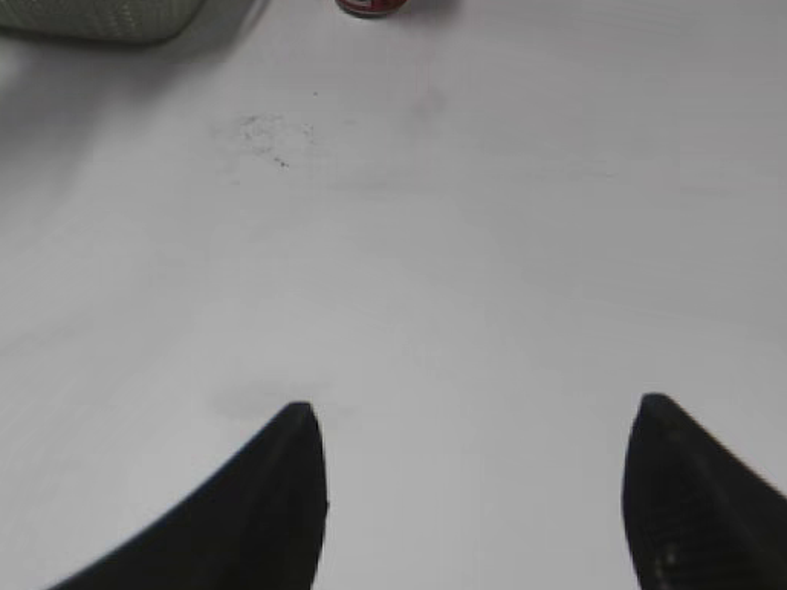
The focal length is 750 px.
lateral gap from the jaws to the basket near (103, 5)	left: 0.216 m
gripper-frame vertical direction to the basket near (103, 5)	up
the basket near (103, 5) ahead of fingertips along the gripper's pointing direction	0.387 m
